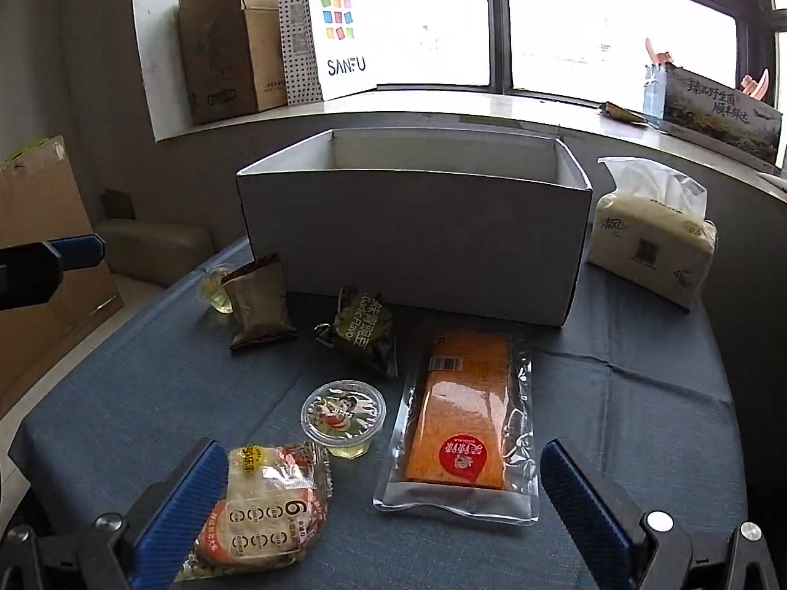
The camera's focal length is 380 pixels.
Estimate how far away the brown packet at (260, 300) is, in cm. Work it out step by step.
Physical size ≈ 4.8 cm
Opposite edges: (232, 306), (286, 295)
Size in pixels = sqrt((286 - 232)^2 + (306 - 295)^2) = 55 px
Distance from the camera = focal length * physical size / size in pixels = 380 * 4.8 / 55 = 33.2 cm
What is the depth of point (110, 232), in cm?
97.2
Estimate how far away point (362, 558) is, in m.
0.168
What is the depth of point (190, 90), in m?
0.764
